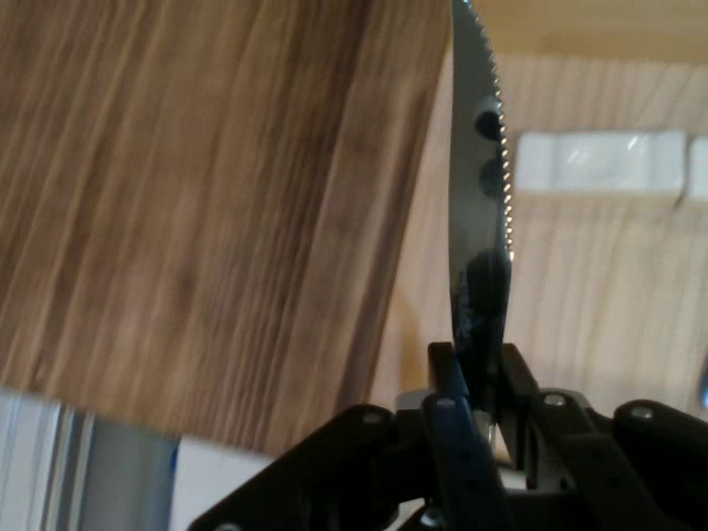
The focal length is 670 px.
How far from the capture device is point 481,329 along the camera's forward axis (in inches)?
6.33

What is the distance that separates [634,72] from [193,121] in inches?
12.19

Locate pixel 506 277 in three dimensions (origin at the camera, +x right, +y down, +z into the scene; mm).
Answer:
(35, 3, 153)

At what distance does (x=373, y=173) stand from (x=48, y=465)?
353 millimetres

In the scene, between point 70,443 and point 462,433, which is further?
point 70,443

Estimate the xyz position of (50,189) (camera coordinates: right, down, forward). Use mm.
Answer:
(-205, -51, 454)

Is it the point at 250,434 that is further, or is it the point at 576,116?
the point at 576,116

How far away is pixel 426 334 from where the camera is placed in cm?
47.9

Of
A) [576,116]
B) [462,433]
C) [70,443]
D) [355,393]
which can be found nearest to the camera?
[462,433]

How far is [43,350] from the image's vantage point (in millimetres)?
426

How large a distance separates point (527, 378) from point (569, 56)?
40.0 cm

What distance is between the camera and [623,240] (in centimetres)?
45.7

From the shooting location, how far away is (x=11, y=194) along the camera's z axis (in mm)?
460

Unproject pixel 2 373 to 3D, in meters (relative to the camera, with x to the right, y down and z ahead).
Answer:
(-0.224, 0.069, 0.430)

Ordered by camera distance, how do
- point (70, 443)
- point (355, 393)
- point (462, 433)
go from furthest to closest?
point (70, 443), point (355, 393), point (462, 433)

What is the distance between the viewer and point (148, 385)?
1.325 ft

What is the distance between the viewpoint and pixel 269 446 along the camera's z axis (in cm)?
37.8

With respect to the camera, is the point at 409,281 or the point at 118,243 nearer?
the point at 118,243

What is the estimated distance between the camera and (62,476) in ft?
1.76

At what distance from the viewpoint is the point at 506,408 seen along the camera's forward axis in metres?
0.16

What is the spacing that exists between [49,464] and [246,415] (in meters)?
0.24

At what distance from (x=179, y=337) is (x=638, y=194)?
0.31 meters

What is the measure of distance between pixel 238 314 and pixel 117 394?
0.09 meters
